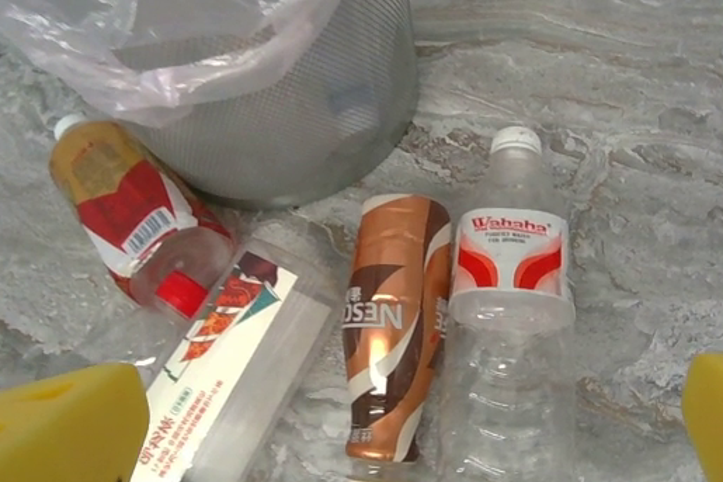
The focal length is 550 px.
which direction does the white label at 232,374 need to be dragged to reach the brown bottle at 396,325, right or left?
right
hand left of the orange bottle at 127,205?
no
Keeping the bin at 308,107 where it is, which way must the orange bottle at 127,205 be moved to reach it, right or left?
right
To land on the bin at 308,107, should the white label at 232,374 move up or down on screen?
up
